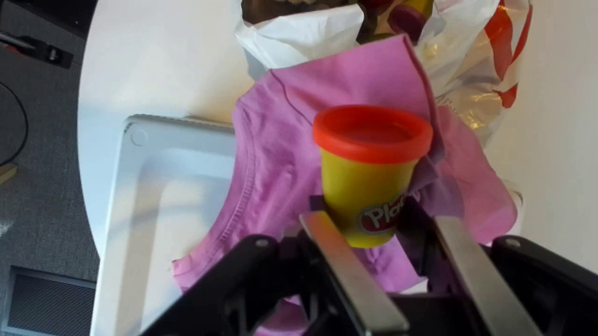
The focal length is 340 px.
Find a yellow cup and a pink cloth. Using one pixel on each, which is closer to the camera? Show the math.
Yellow cup: at (360, 181), depth ≈ 13.7 cm
Pink cloth: at (449, 194), depth ≈ 16.8 cm
Comparison: 13.7 < 16.8
Closer to the camera: yellow cup
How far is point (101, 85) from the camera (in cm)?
44.2
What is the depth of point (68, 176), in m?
1.187
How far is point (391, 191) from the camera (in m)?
0.140
